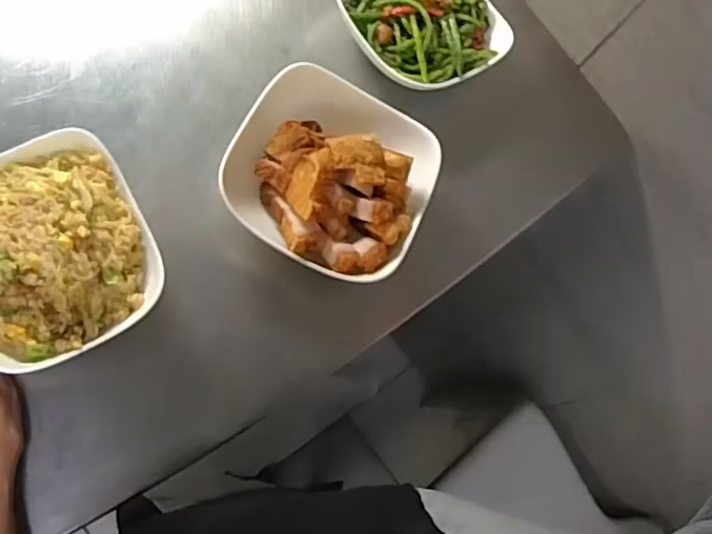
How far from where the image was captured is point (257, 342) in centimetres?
47.3

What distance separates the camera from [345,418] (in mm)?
1389

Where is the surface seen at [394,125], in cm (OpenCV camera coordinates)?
(3.1, -11.3, 50.8)

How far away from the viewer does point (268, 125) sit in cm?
48.0

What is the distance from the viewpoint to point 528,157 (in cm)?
70.3

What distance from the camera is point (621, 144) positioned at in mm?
667

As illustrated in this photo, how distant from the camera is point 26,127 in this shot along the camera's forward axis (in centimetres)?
45.4

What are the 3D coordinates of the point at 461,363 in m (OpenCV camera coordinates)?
(0.202, 0.190, 1.231)

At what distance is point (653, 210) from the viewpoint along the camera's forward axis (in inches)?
27.00

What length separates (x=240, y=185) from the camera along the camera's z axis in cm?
46.2

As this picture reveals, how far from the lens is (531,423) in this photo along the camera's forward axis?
99.2 centimetres
